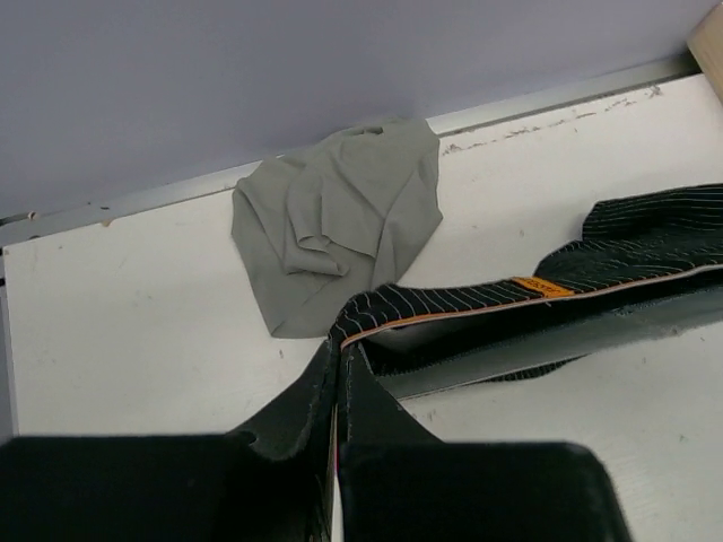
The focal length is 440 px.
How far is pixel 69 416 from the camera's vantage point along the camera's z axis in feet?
1.14

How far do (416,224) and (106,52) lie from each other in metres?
0.26

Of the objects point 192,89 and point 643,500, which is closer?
point 192,89

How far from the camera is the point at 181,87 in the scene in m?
0.31

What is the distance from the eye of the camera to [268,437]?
72mm

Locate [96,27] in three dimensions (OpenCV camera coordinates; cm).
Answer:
(-15.8, -14.3, 25.2)

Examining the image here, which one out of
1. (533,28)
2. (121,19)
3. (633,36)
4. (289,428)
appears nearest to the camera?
(289,428)

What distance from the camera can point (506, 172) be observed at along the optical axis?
42.2 centimetres

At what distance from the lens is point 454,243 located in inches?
15.78

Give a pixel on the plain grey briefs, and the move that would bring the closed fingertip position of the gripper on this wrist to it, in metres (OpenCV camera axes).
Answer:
(339, 220), offset (-0.018, -0.072, 0.240)

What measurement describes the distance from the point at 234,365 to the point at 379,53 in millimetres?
276

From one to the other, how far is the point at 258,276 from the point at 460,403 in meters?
0.20

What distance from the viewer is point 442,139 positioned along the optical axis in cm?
43.1

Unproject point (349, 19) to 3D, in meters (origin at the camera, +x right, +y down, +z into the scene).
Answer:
(-0.013, -0.177, 0.303)

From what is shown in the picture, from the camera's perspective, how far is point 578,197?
1.370ft

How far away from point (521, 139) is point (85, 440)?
1.506 feet

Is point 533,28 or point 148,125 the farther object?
point 533,28

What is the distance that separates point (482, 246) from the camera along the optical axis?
0.40 m
